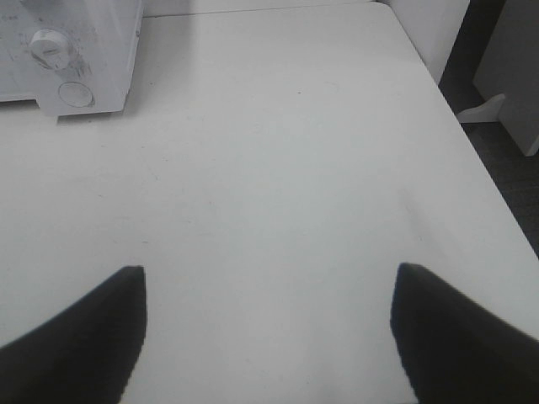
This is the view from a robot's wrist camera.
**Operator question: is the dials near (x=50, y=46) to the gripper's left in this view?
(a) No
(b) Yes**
(b)

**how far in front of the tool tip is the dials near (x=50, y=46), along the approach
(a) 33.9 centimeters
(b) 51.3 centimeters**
(a)

